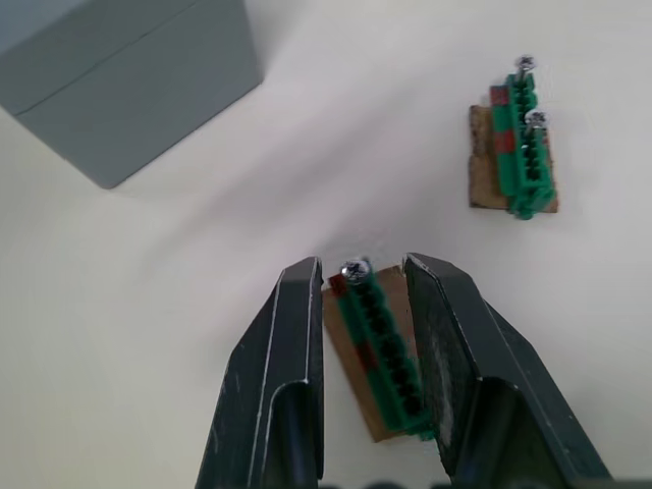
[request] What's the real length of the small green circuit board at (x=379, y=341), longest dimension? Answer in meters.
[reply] around 0.05 meters
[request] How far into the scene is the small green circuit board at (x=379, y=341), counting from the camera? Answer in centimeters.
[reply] around 10 centimeters
